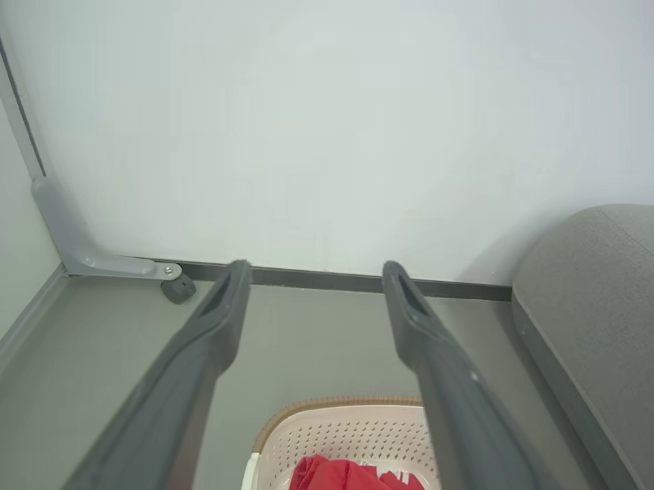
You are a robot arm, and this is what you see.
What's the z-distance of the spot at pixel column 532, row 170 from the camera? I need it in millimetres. I'd estimate 607 mm.
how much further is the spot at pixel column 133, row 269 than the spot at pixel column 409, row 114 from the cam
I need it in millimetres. Roughly 82 mm farther from the camera.
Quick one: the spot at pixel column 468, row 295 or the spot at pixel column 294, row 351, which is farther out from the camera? I think the spot at pixel column 468, row 295.
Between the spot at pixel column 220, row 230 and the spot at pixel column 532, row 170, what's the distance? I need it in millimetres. It's about 592 mm.
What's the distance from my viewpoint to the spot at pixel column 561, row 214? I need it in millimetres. I'd say 671 mm.
